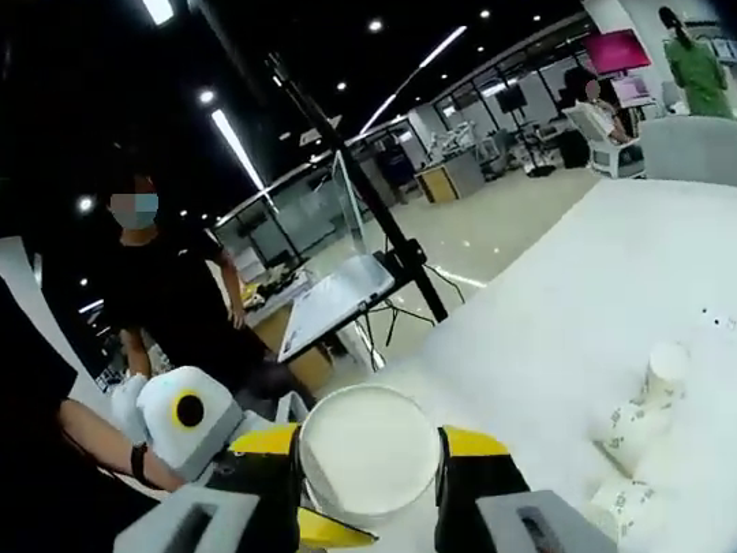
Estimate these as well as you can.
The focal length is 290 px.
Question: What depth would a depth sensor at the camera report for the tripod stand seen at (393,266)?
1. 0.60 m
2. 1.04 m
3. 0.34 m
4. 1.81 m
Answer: 1

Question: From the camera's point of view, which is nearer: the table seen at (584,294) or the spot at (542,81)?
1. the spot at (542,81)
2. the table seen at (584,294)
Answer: 2

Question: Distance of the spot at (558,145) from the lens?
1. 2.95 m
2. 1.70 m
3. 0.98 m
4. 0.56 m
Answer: 1

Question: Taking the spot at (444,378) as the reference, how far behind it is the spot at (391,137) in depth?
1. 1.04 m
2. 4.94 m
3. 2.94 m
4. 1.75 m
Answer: 2

